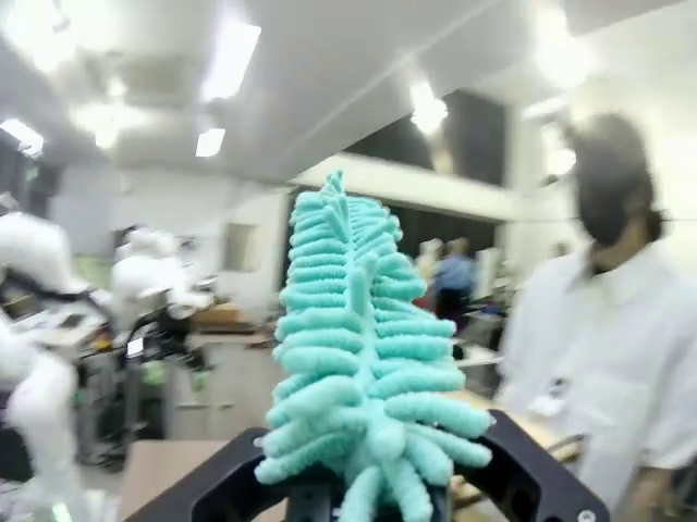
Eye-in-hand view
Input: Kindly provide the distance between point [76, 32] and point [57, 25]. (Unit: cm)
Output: 16 cm
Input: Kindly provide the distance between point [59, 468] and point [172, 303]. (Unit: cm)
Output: 48 cm
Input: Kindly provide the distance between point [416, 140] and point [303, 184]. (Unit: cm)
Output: 210 cm
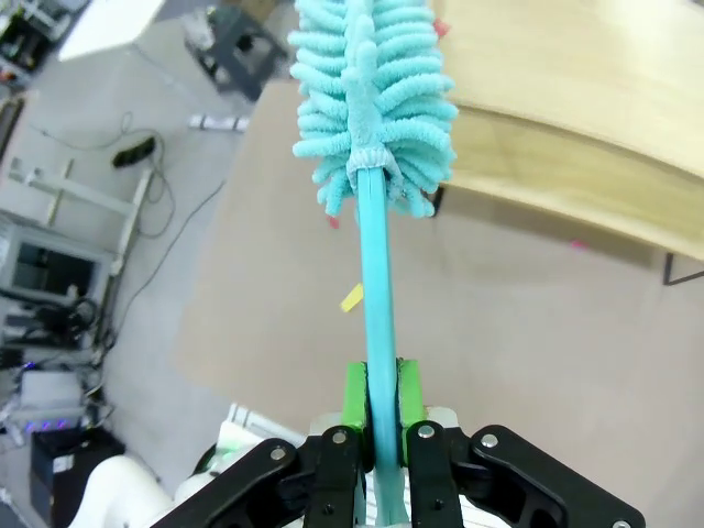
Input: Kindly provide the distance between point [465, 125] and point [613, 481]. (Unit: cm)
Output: 57 cm
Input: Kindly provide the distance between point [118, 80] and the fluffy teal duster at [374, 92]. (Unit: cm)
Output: 307 cm
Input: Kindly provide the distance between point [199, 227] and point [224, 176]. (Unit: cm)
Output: 27 cm
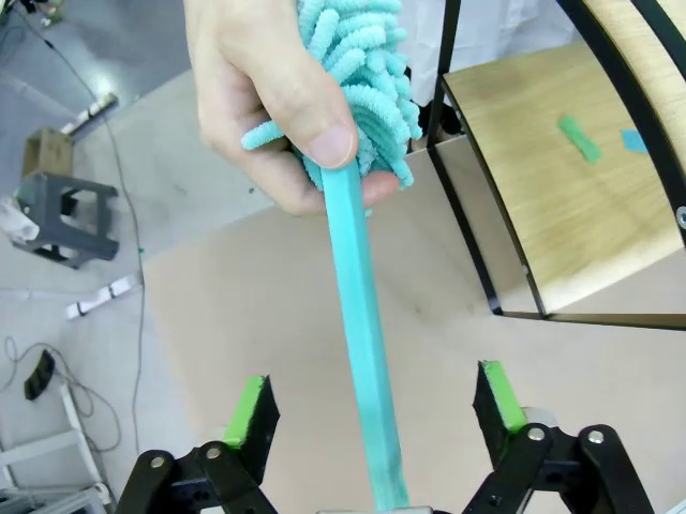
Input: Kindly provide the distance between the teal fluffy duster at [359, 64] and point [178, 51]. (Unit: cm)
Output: 198 cm
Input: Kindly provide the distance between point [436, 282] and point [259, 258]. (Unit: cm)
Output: 21 cm
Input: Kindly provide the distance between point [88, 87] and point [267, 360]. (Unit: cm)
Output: 217 cm
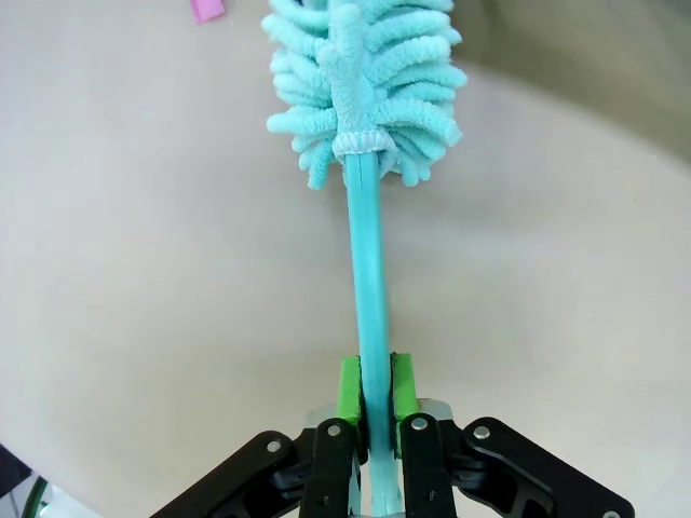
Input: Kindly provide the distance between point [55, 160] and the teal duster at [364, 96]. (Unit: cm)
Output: 23 cm
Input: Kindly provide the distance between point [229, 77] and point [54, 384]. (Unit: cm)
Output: 26 cm
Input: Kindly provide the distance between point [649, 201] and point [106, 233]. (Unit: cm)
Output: 34 cm
